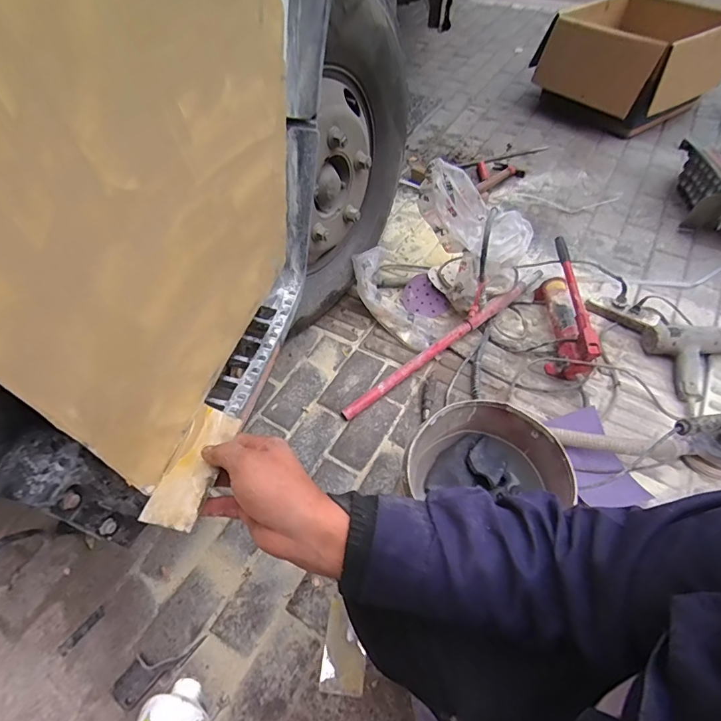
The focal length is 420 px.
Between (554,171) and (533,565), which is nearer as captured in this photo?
(533,565)

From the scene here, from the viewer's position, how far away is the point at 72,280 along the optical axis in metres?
0.278

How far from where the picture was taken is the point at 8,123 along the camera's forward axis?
0.221 metres

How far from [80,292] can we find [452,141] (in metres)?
1.840

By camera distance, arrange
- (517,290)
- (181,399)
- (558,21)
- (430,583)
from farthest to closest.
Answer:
1. (558,21)
2. (517,290)
3. (181,399)
4. (430,583)

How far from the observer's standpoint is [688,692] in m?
0.225

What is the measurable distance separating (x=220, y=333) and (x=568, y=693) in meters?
0.482

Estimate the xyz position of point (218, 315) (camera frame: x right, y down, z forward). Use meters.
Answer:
(-0.160, -0.051, 0.478)

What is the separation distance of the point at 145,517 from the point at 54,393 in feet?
0.608

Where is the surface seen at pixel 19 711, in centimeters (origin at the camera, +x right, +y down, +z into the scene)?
(-58.2, 59.9, 72.1)

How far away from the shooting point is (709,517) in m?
0.284

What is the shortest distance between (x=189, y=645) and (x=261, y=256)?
0.711 m

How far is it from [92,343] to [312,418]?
0.734 meters

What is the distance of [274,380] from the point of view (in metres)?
1.090

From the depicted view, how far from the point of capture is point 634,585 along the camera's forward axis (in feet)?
0.935

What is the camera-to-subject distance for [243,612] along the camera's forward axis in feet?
2.595

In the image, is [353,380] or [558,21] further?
[558,21]

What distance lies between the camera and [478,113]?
1.949 metres

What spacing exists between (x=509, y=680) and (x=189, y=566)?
0.667 metres

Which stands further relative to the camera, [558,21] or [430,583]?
[558,21]

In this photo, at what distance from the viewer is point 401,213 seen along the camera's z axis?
1516 millimetres

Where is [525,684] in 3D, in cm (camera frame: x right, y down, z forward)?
(14.9, 29.1, 38.1)

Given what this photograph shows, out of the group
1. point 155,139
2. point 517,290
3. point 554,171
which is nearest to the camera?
point 155,139
